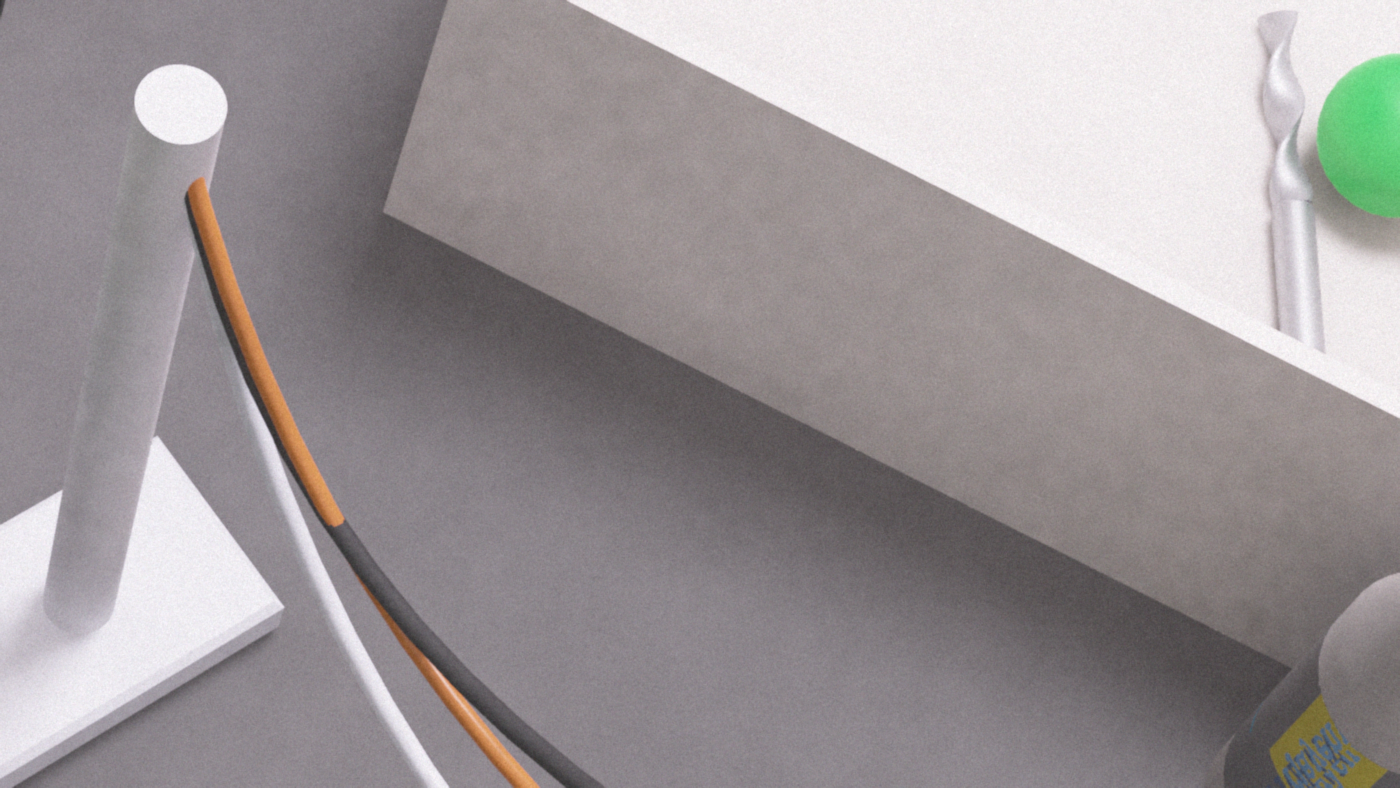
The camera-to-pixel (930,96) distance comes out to 103.3 centimeters.
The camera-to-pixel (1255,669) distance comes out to 98.1 centimeters.
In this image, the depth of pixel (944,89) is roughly 103.5 centimeters.
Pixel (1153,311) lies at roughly 88.5 centimeters from the camera.
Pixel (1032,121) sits 103.6 centimeters from the camera.
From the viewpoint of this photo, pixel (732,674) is 94.9 centimeters away.
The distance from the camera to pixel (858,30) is 103.7 centimeters.
